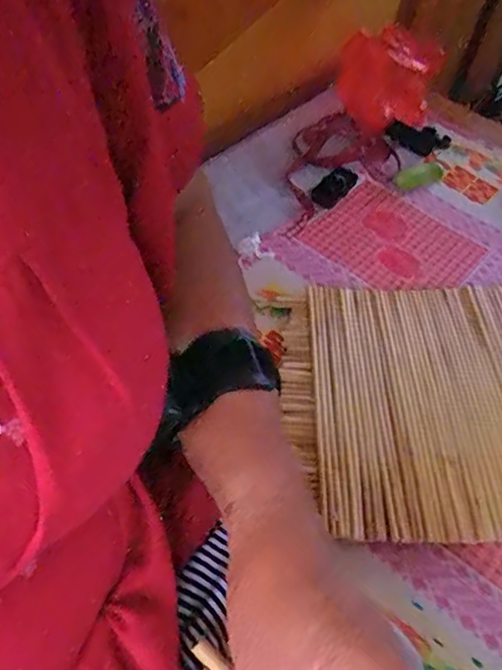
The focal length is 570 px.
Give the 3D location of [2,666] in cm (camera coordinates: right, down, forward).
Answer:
(-8.4, 11.2, 18.9)

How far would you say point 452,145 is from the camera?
47.28 inches

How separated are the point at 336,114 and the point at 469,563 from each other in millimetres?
900

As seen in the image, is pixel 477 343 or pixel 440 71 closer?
pixel 477 343

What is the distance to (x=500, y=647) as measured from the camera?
629 mm

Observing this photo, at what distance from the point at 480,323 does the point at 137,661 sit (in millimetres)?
792

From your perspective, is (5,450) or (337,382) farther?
(337,382)

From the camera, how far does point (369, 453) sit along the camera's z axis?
0.74 m

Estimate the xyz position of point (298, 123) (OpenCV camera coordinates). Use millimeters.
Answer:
(100, -441, 1188)

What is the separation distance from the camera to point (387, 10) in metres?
1.03

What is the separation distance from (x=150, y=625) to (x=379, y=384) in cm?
63.7

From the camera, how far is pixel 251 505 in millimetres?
244

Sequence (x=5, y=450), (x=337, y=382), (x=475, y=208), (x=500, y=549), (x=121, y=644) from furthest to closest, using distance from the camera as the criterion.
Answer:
(x=475, y=208)
(x=337, y=382)
(x=500, y=549)
(x=121, y=644)
(x=5, y=450)

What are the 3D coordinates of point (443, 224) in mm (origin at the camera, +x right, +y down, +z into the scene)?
(354, -202, 1045)

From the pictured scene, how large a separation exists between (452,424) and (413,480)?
0.11 metres

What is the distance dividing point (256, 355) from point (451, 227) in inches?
33.53

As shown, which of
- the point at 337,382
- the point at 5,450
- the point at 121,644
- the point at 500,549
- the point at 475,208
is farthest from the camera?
the point at 475,208

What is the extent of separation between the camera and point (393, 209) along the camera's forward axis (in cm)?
109.7

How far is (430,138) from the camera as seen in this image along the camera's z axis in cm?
114.8

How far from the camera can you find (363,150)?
118.2 cm

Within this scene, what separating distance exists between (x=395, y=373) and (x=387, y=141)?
54.7 centimetres

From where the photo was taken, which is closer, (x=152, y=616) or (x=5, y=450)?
(x=5, y=450)

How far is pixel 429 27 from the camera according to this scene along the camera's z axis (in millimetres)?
1035
